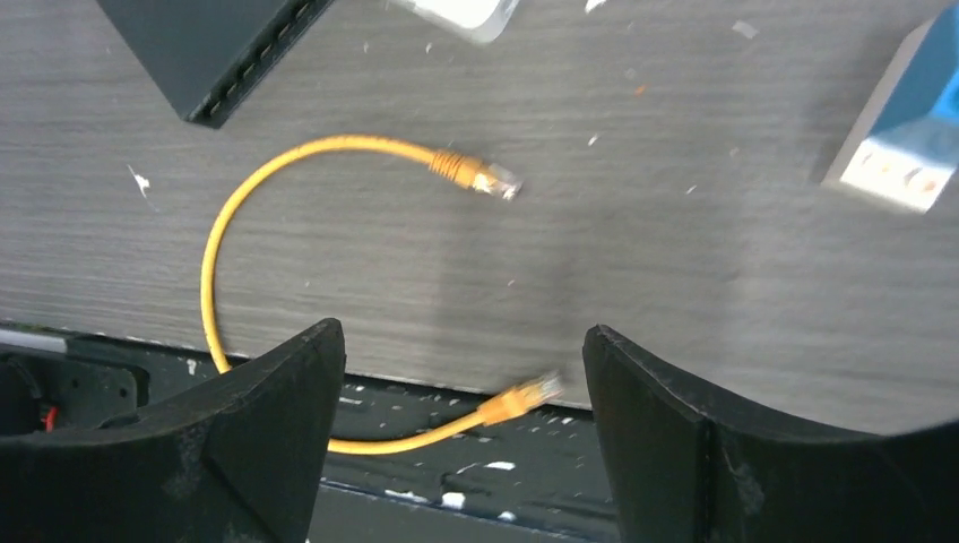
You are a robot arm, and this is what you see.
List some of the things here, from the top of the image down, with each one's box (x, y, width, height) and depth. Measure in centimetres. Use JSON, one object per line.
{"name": "blue and white box", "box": [823, 6, 136, 207], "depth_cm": 17.7}
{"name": "yellow ethernet cable", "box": [200, 135, 362, 320], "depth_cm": 23.5}

